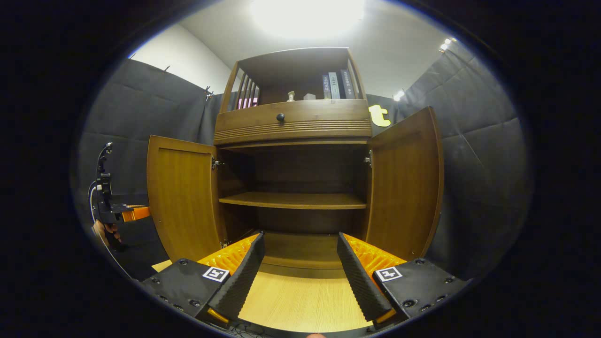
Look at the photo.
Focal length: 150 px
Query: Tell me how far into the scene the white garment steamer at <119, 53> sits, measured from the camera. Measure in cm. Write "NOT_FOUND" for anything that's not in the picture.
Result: NOT_FOUND
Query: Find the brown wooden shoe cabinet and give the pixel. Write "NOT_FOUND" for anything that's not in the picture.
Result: <291, 123>
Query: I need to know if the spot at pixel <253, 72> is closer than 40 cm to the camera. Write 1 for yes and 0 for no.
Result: 0
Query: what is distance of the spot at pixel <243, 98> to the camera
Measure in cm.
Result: 68.2 cm
